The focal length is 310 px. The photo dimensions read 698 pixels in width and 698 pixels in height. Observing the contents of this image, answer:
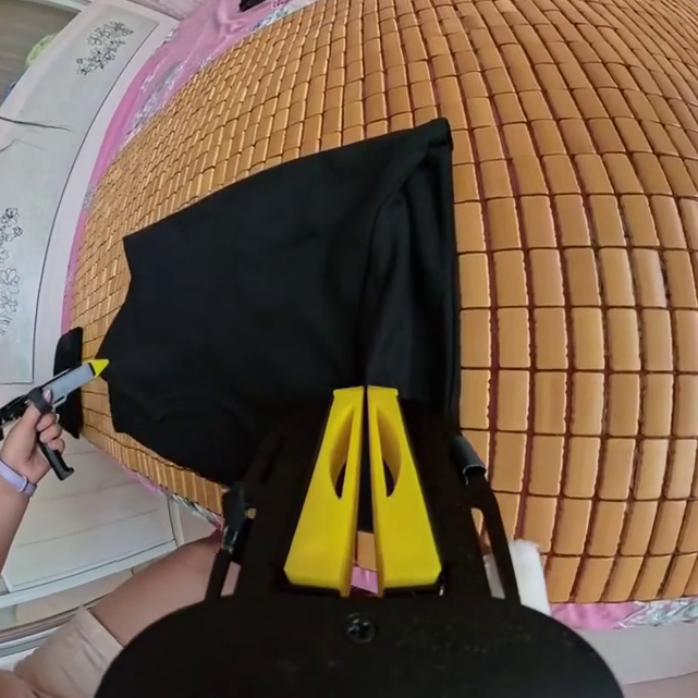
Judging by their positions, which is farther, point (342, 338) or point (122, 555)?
point (122, 555)

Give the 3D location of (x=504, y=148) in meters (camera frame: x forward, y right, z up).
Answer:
(0.201, 0.123, 0.166)

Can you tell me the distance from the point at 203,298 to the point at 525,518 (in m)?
0.36

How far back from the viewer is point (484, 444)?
188 millimetres

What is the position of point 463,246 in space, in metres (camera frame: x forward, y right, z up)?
(0.211, 0.083, 0.077)

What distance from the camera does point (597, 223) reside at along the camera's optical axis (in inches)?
6.40

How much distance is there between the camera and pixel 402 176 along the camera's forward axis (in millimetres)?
220

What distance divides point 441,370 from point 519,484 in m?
0.10

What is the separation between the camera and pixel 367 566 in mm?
209

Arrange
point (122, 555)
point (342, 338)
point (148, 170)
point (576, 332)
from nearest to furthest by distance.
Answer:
point (576, 332)
point (342, 338)
point (148, 170)
point (122, 555)

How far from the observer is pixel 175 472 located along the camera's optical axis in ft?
1.17

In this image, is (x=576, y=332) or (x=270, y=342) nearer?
(x=576, y=332)

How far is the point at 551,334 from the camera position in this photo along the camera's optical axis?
0.17 metres

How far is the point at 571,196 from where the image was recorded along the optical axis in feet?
0.57

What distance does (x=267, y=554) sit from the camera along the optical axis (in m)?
0.06

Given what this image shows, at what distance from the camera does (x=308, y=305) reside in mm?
257

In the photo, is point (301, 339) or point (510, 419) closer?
point (510, 419)

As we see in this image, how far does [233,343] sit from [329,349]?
0.11m

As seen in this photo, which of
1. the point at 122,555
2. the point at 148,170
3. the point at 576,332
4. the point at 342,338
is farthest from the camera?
the point at 122,555

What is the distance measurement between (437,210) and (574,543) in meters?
0.26

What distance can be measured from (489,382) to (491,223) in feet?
0.38

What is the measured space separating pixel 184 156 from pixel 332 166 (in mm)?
365

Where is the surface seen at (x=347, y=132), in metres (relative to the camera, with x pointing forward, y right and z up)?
(0.278, -0.002, 0.227)
